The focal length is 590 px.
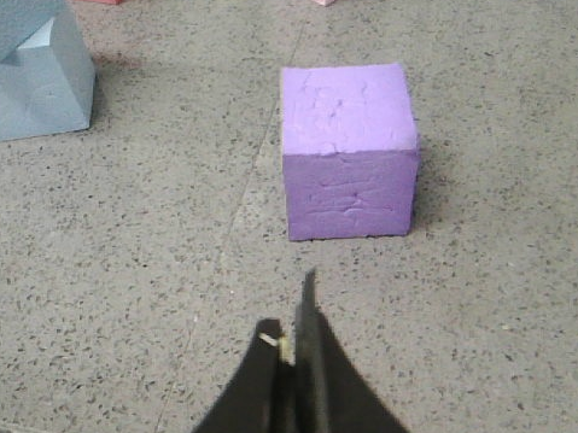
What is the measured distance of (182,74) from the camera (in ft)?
1.26

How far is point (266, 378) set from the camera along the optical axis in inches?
3.51

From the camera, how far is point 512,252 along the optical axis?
280 millimetres

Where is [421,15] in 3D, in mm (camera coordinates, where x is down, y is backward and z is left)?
(-140, -411, -92)

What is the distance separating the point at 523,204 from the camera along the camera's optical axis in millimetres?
298

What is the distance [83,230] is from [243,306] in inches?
3.83

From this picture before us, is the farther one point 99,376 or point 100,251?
point 100,251

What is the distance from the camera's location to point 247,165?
327 millimetres

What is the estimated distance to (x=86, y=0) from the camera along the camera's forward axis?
45.0 cm

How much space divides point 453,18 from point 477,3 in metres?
0.03

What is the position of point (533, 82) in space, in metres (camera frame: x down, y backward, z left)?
(-0.080, -0.357, -0.146)

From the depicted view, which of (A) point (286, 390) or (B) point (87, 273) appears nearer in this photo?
(A) point (286, 390)

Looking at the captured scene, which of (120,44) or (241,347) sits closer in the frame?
(241,347)

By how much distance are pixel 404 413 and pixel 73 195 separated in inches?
8.00

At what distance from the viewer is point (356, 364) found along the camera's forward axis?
0.25 meters

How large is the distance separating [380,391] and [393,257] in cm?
6.6

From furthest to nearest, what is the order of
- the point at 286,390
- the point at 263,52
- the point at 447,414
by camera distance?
the point at 263,52 → the point at 447,414 → the point at 286,390

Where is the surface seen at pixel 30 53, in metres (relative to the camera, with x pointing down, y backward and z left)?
(-0.086, -0.312, 0.136)

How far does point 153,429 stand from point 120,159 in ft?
0.52

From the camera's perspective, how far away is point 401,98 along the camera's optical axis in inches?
10.49

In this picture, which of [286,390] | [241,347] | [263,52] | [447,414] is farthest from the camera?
[263,52]

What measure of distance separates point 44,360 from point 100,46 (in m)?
0.24

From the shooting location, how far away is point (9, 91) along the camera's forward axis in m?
0.33
